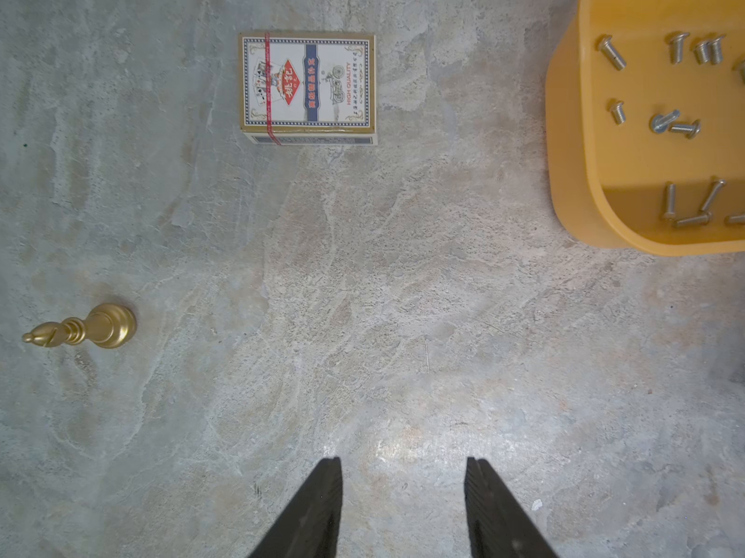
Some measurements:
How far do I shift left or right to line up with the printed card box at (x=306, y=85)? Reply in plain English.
6.3 centimetres left or so.
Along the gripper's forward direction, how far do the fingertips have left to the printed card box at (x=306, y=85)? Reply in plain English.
It's 17.2 centimetres.
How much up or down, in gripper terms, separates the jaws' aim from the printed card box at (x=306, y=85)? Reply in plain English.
About 10.8 centimetres up.
